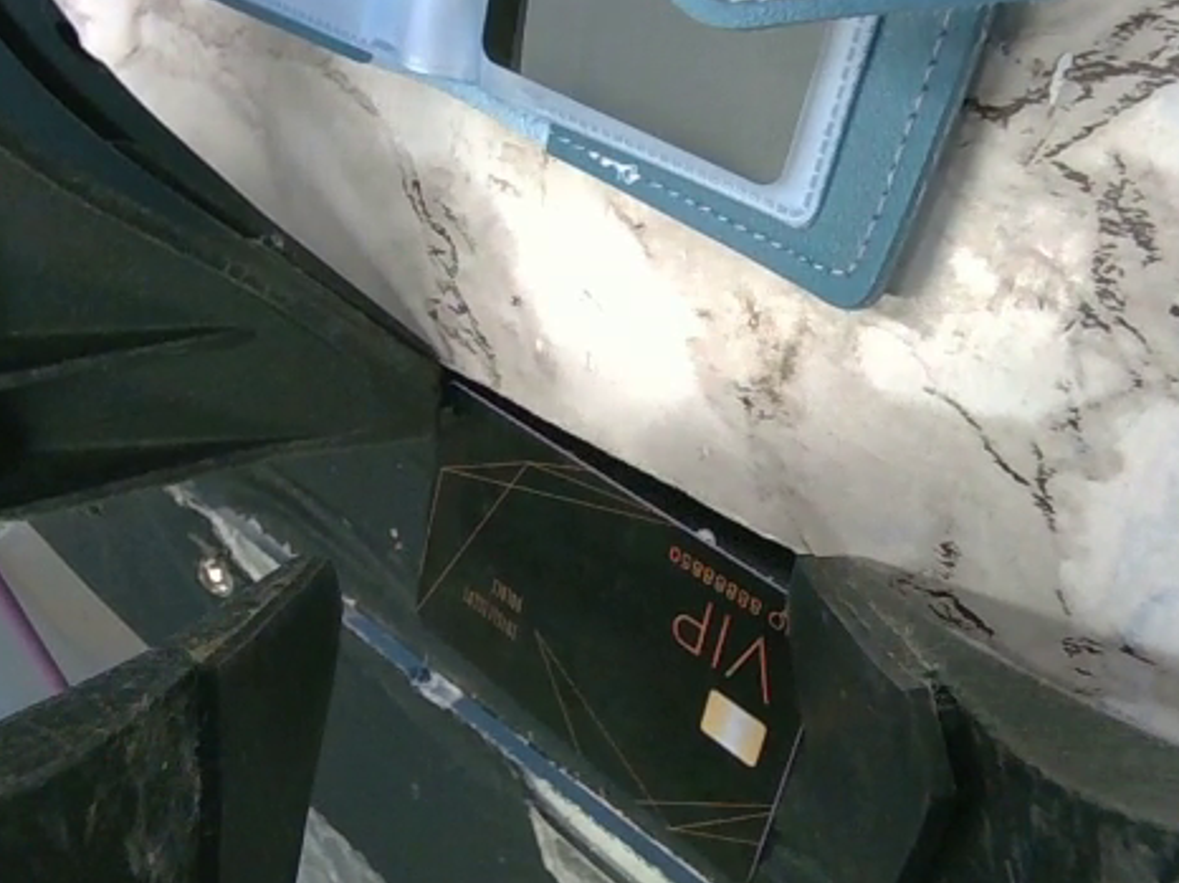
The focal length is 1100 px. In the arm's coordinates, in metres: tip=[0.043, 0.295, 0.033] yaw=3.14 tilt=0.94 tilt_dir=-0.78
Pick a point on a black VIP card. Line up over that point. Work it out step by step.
Black VIP card: at (621, 621)
Going straight down, the gripper lands at: (683, 534)
Offset right in the picture ≈ -0.014 m
Offset up in the picture ≈ -0.019 m
Picture right, in the arm's axes = (cos(yaw), sin(yaw)) = (cos(3.14), sin(3.14)) = (-1.000, 0.002)
Picture up, in the arm's axes = (-sin(yaw), cos(yaw)) = (-0.002, -1.000)
Move = offset right · picture right + offset up · picture up = -0.014 · (-1.000, 0.002) + (-0.019) · (-0.002, -1.000) = (0.014, 0.019) m
Goal = tip + move = (0.043, 0.295) + (0.014, 0.019) = (0.057, 0.314) m
Length of the move = √(0.014² + 0.019²) = 0.024 m
Already lined up (within 0.02 m)? 0.024 ≥ 0.02, so no
